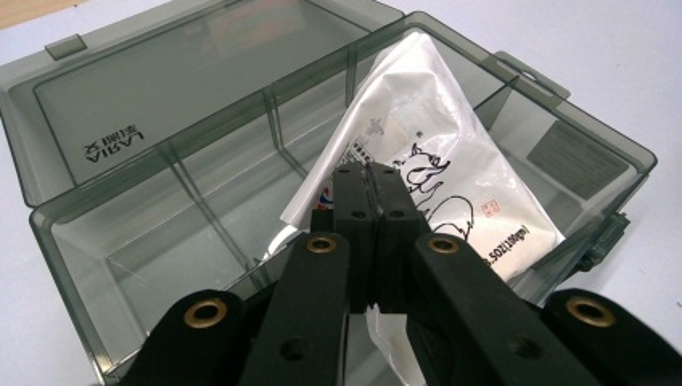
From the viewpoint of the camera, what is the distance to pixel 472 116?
0.340 feet

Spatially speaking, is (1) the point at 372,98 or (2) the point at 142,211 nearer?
(1) the point at 372,98

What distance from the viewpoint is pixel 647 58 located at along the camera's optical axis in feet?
0.765

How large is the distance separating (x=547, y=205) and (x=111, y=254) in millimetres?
202

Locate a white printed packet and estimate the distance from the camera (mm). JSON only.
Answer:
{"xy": [419, 137], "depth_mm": 102}

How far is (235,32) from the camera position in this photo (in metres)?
0.228

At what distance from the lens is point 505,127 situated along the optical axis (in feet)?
0.586

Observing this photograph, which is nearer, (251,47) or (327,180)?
(327,180)

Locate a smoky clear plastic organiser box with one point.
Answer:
(121, 234)

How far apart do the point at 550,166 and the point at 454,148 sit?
9.9cm

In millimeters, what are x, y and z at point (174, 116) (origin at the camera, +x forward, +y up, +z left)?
(189, 42, 91)

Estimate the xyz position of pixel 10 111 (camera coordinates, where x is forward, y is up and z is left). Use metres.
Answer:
(0.182, 0.043, 0.174)

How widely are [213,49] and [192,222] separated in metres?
0.121

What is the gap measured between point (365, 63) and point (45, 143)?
6.62 inches

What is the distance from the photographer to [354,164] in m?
0.094

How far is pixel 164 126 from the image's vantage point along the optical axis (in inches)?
7.30

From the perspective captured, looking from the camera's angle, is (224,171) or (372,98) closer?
(372,98)

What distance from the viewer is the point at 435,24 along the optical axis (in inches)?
7.14

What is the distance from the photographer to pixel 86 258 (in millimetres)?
137
